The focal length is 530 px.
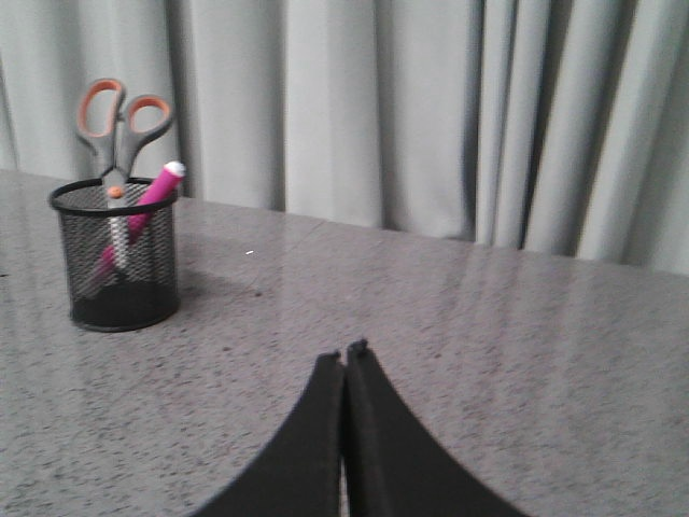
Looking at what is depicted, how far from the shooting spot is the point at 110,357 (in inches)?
14.35

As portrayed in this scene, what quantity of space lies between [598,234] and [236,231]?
412 millimetres

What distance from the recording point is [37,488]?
25.9 centimetres

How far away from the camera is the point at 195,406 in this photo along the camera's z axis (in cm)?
32.2

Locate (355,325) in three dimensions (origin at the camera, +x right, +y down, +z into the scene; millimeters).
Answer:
(6, 63, 426)

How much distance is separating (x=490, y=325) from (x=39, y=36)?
672 mm

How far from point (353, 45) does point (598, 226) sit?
0.34 metres

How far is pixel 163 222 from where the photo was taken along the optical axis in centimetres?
40.4

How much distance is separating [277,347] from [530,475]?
188mm

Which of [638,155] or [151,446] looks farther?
[638,155]

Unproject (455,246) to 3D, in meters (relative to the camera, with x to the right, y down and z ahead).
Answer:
(0.124, -0.001, 0.609)

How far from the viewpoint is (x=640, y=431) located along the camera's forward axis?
0.33 m

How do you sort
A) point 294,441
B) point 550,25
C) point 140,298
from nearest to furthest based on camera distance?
point 294,441 < point 140,298 < point 550,25

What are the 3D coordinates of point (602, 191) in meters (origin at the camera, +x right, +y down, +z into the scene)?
(0.278, -0.062, 0.583)

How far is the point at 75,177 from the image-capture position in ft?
2.52

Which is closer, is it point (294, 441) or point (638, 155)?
point (294, 441)

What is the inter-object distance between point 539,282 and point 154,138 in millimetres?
388

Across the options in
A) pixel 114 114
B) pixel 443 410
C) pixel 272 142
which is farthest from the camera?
pixel 272 142

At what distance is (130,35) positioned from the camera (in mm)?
649

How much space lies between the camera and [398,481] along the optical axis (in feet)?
0.22

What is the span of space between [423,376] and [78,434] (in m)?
0.21

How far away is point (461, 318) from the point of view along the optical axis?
0.45 metres

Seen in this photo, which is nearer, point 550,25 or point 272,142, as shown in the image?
point 550,25
